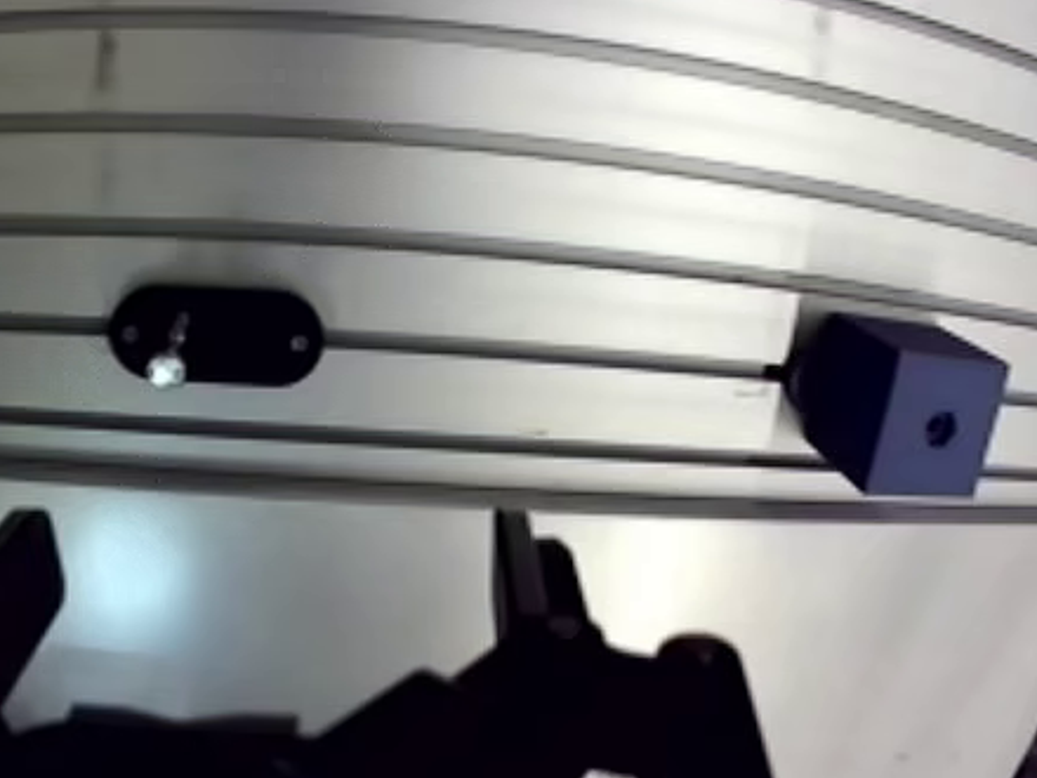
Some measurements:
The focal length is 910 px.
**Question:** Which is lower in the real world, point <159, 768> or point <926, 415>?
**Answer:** Point <926, 415>

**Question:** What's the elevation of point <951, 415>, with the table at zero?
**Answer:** Around 6.4cm

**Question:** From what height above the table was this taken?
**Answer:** Around 42.1cm

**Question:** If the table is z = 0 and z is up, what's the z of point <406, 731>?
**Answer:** Around 34.1cm

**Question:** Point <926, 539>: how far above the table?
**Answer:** Around 0.0cm

